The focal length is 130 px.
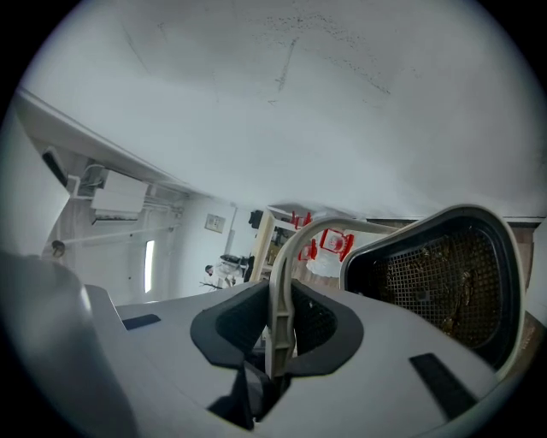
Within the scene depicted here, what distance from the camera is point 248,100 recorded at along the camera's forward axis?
0.22m

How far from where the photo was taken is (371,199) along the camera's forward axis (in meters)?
0.50

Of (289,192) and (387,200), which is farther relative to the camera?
(289,192)

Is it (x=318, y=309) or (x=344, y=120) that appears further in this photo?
(x=344, y=120)

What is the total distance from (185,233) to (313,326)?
393.6 cm

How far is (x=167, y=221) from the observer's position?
113.50 inches

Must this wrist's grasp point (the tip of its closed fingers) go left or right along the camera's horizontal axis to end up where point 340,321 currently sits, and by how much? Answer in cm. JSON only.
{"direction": "right", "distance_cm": 4.2}

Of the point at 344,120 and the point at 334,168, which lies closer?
the point at 344,120

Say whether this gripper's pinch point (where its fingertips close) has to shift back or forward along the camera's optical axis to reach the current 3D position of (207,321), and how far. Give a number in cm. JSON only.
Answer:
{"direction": "back", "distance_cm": 5.5}

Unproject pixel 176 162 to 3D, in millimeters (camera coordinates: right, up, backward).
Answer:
(-693, 408, -746)

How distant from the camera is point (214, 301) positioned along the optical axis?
0.07 m

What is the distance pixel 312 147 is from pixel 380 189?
0.30 metres

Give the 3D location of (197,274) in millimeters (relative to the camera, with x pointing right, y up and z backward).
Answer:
(-2068, -1494, -3028)

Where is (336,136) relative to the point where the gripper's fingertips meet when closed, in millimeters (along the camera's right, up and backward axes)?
(141, 229, -123)

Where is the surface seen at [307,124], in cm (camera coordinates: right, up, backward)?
(7.1, 19.7, -22.8)

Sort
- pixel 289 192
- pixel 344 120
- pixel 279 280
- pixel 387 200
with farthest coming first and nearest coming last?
1. pixel 289 192
2. pixel 387 200
3. pixel 344 120
4. pixel 279 280

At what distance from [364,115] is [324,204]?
0.71m

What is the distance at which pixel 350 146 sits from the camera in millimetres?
242

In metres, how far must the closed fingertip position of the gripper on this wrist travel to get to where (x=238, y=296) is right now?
0.03

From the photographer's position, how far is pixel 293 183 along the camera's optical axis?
24.93 inches

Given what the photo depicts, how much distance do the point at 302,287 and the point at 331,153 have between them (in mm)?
332

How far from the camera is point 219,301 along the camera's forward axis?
70 mm

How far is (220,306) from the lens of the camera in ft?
0.21

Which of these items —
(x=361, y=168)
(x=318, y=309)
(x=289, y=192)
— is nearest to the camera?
(x=318, y=309)

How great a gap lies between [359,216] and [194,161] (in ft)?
3.91

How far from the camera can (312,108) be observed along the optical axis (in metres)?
0.18

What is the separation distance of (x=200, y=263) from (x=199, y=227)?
950mm
